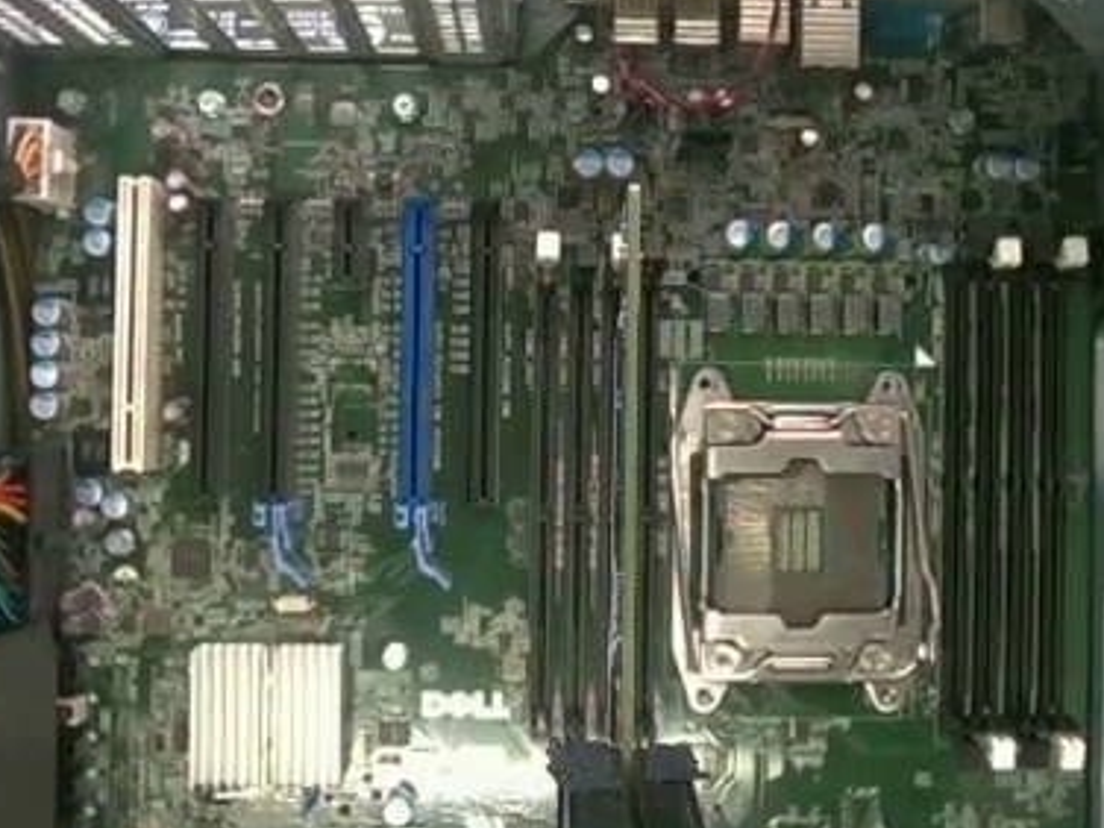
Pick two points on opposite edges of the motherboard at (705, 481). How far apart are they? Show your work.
True size: about 30.4 cm
Endpoints: (73, 516), (1088, 461)
Size in pixels = sqrt((1088 - 73)^2 + (516 - 461)^2) = 1016 px
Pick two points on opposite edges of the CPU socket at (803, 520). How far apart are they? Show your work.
True size: about 8.2 cm
Endpoints: (803, 406), (803, 679)
Size in pixels = 679 - 406 = 273 px
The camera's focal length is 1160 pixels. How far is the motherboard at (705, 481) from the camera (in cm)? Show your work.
Distance from the camera = focal length * true size / size in pixels = 1160 * 30.4 / 1016 = 34.7 cm
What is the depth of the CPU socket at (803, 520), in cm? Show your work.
Distance from the camera = focal length * true size / size in pixels = 1160 * 8.2 / 273 = 34.8 cm
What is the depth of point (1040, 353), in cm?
35.3
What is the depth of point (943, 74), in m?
0.356
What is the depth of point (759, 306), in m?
0.349
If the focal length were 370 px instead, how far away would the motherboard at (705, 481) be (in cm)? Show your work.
Distance from the camera = focal length * true size / size in pixels = 370 * 30.4 / 1016 = 11.1 cm
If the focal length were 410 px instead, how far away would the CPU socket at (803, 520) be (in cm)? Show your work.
Distance from the camera = focal length * true size / size in pixels = 410 * 8.2 / 273 = 12.3 cm
